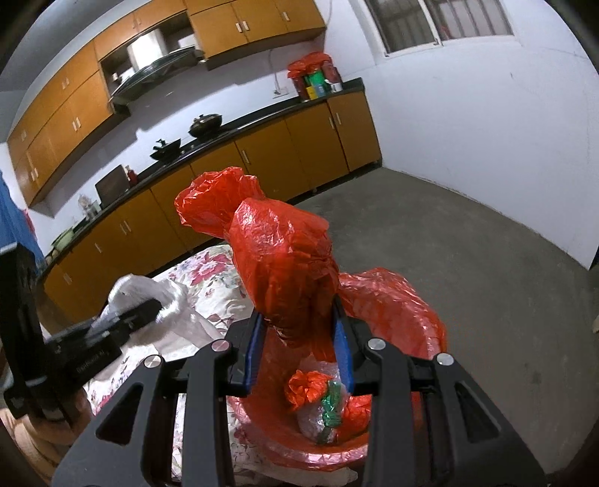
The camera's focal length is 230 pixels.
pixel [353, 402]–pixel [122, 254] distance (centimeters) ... 210.0
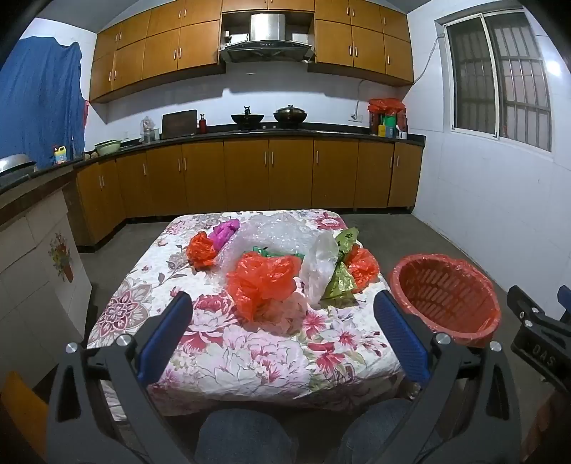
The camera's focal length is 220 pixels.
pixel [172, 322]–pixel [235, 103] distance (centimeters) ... 241.1
